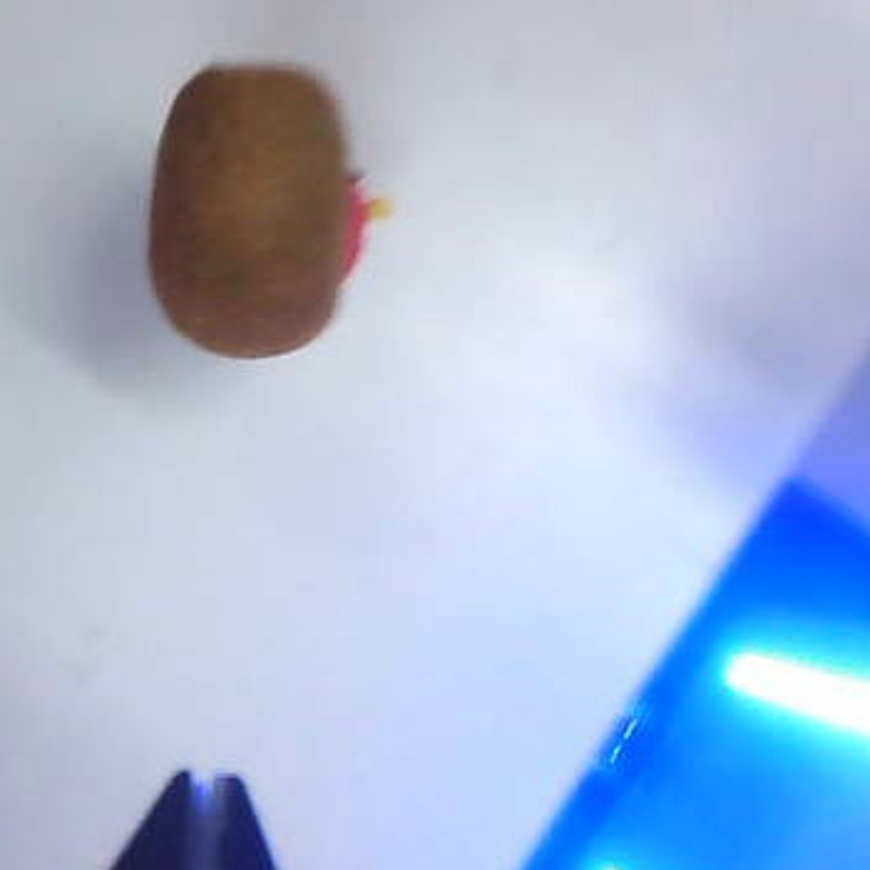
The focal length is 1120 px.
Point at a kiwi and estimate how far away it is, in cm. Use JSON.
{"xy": [254, 187], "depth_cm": 24.9}
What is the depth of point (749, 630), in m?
0.36
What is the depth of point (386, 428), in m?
0.36
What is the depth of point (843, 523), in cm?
36.3
